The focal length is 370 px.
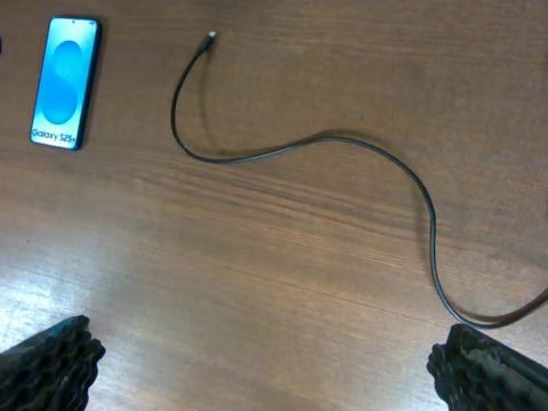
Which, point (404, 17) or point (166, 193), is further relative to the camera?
point (166, 193)

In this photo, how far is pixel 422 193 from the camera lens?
348 mm

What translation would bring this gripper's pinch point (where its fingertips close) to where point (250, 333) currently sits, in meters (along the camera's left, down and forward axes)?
(0.023, 0.100, 0.294)

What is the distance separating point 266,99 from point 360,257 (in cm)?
18.9

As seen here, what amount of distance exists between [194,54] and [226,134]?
0.101 metres

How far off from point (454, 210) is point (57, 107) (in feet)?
1.518

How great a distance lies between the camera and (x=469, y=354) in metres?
0.084

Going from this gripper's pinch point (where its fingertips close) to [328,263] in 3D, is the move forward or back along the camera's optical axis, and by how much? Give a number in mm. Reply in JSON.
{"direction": "forward", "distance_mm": 276}

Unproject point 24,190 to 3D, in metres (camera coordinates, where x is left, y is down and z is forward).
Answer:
(0.320, -0.020, 0.469)

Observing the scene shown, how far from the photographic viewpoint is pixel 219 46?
0.407 meters

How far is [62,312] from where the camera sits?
1.474 ft

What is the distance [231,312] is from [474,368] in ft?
1.097

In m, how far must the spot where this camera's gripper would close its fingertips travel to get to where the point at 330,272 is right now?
0.283

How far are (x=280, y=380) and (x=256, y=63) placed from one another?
33.4 centimetres

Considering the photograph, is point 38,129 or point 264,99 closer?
point 264,99

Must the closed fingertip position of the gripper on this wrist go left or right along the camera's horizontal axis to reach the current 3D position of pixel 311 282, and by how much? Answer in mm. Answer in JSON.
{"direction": "right", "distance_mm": 38}

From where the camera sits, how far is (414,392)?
0.348 m

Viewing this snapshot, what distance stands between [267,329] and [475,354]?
0.321 m

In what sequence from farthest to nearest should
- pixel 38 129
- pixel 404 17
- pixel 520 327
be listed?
pixel 38 129 > pixel 404 17 > pixel 520 327

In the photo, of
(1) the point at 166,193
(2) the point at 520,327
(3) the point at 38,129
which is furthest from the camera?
(3) the point at 38,129

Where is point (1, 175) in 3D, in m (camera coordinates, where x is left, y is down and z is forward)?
(0.357, -0.040, 0.479)

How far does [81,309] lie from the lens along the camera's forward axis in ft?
1.451

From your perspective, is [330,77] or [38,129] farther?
[38,129]

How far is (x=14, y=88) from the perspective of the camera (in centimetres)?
47.9

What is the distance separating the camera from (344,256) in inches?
14.46

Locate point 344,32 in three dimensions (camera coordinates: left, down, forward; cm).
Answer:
(-7.1, -17.5, 37.4)

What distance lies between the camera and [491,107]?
338mm
